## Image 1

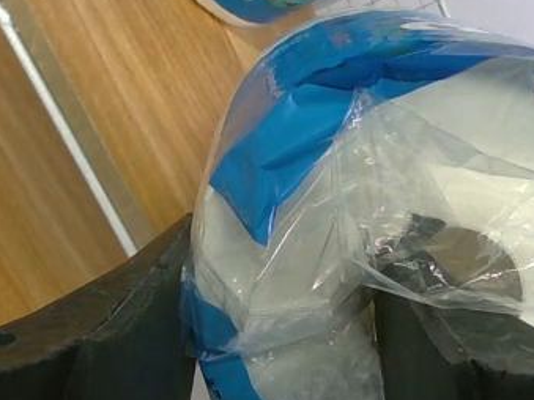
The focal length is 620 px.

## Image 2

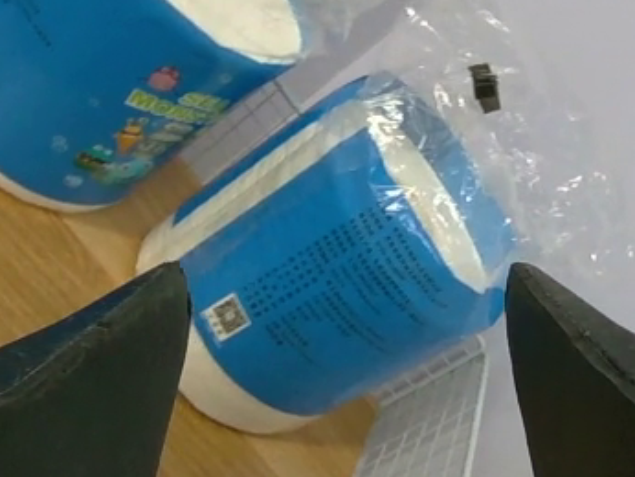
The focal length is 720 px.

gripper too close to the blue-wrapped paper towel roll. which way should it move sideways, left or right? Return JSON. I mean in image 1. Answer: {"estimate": "left"}
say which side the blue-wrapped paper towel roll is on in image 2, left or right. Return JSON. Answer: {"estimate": "left"}
